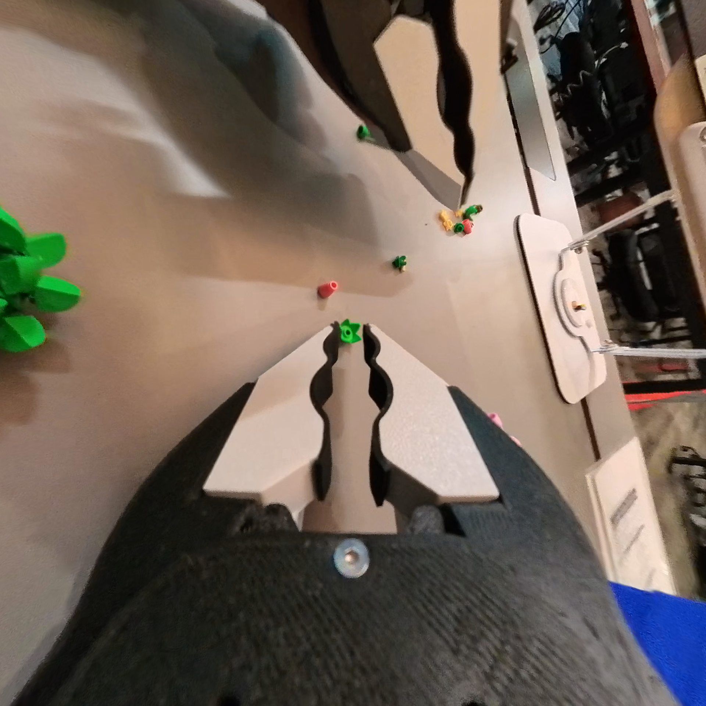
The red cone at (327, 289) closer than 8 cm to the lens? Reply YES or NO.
NO.
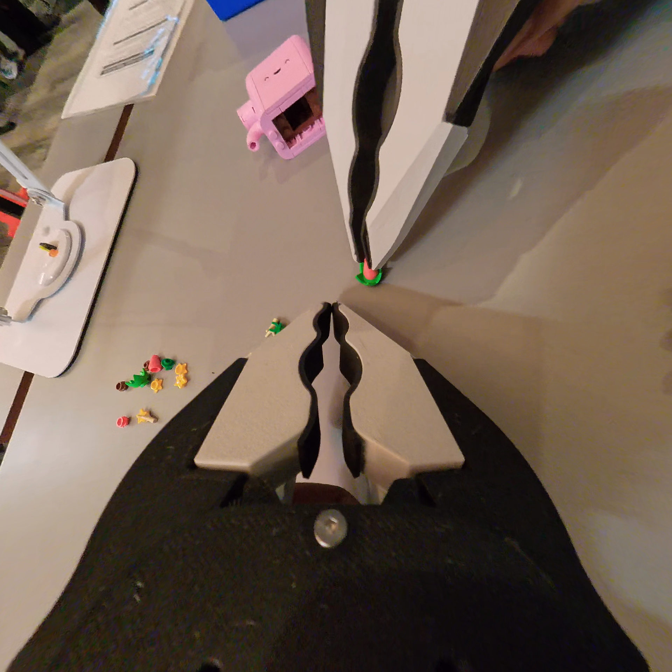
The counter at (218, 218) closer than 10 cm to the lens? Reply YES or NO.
NO.
